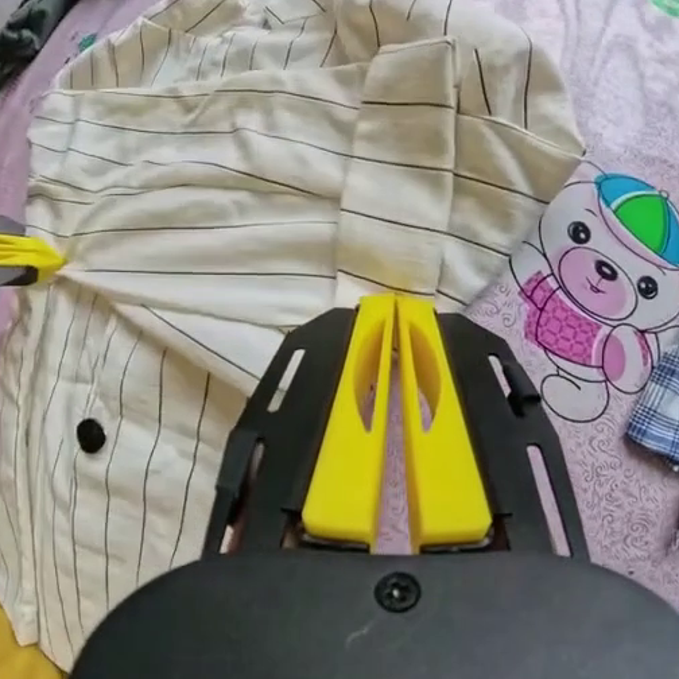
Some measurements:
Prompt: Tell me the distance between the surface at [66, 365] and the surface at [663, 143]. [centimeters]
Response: 43.2

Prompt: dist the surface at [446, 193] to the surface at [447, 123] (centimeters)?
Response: 3.0

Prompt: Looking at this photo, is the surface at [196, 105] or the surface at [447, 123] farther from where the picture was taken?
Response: surface at [196, 105]

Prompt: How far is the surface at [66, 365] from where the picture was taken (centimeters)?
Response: 25.9

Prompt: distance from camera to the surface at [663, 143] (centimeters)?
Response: 14.1

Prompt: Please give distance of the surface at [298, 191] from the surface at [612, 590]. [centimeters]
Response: 19.3

